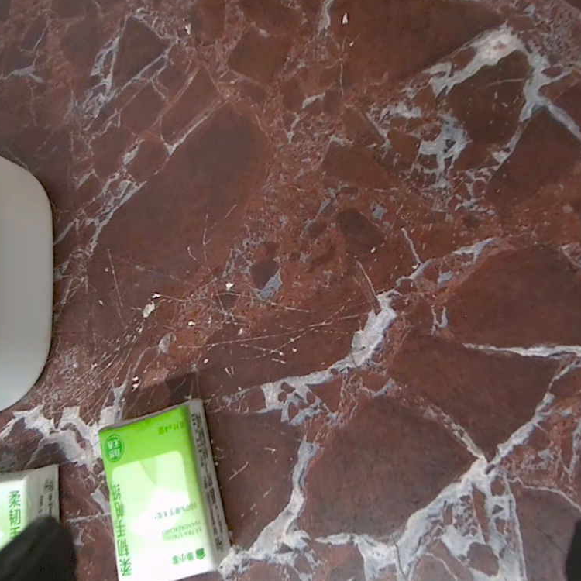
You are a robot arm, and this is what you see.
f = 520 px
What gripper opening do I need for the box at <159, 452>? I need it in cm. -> 5.3 centimeters.
